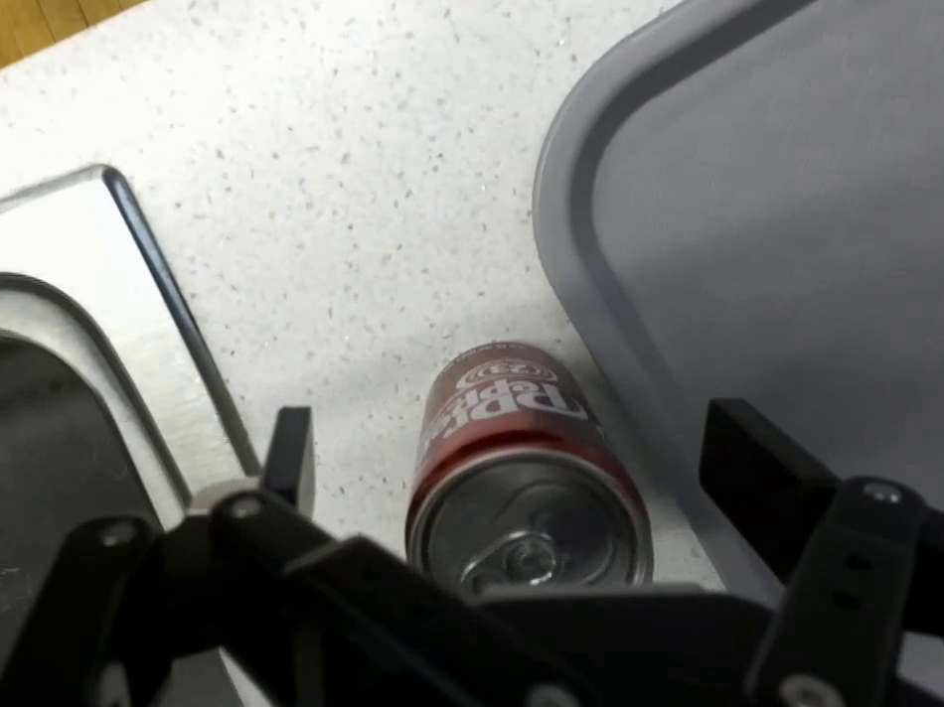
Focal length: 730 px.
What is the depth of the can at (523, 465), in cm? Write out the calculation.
Real size ~ 4.6 cm
Endpoints: (417, 473), (617, 459)
Apparent size = sqrt((617 - 417)**2 + (473 - 459)**2) = 200 px
Distance = focal length * real size / apparent size = 730 * 4.6 / 200 = 16.8 cm
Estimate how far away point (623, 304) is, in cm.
24.9
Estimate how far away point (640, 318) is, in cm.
25.1
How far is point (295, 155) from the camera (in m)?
0.252
